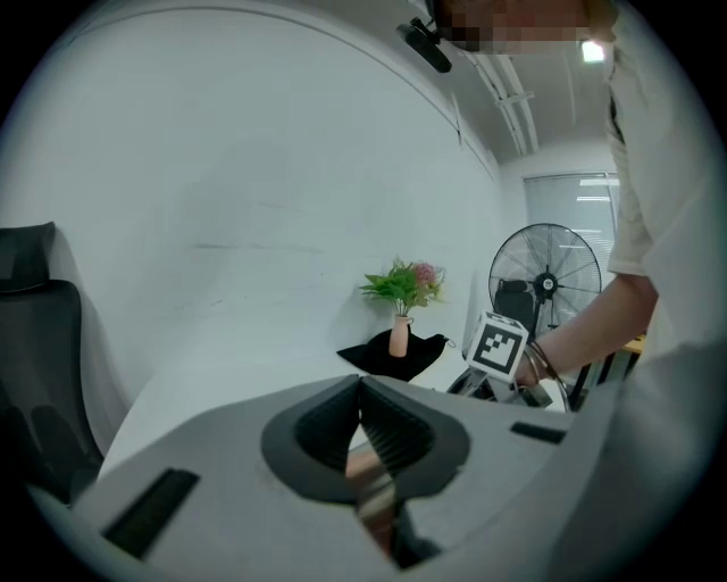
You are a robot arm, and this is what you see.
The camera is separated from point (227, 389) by 11 inches.
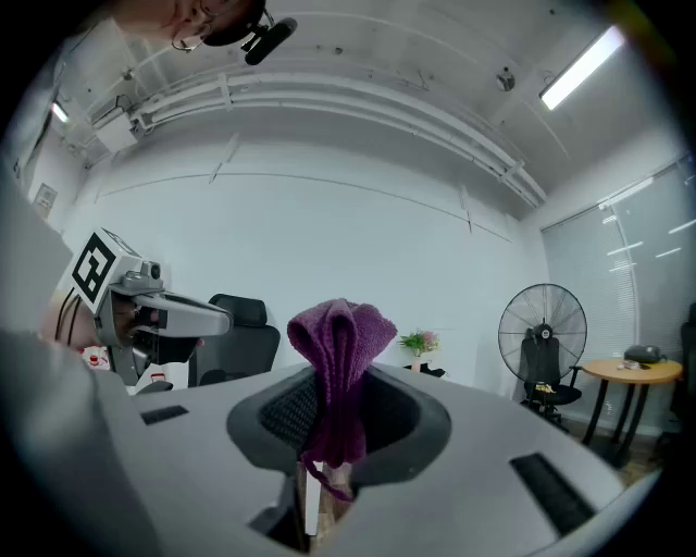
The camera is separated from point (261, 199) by 43 inches.
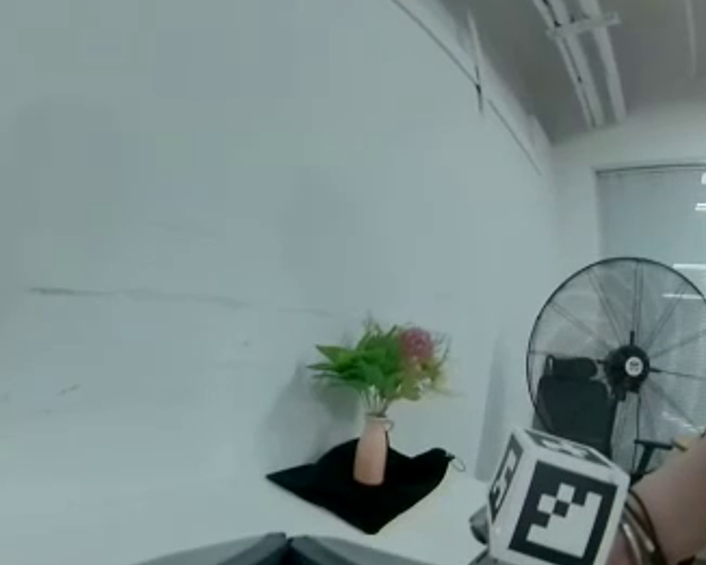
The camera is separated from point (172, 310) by 17 inches.
